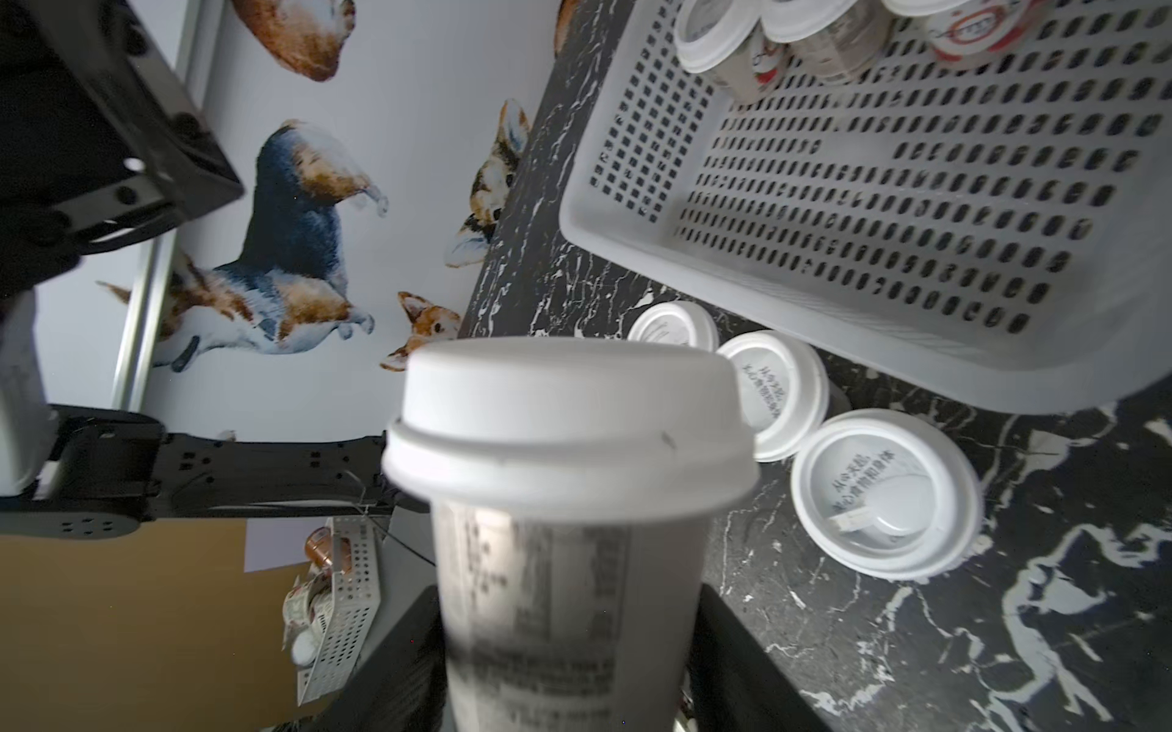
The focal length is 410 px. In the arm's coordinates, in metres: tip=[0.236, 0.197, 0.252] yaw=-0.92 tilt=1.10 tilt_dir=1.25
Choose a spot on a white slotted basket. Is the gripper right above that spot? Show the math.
White slotted basket: at (925, 217)
Spot straight below the gripper: (867, 564)
Gap right in the image: about 0.074 m
Gap up in the image: about 0.186 m
Image right, in the arm's axes = (cos(yaw), sin(yaw)) = (cos(-0.92), sin(-0.92)) = (0.606, -0.796)
Image up, in the arm's axes = (-sin(yaw), cos(yaw)) = (0.796, 0.606)
Move = gap right * image right + gap up * image up = 0.074 * (0.606, -0.796) + 0.186 * (0.796, 0.606) = (0.193, 0.054) m
Goal = tip + move = (0.236, 0.197) + (0.193, 0.054) = (0.429, 0.251) m
Length of the move = sqrt(0.193^2 + 0.054^2) = 0.200 m
Lined up (within 0.02 m)? 0.200 >= 0.02, so no
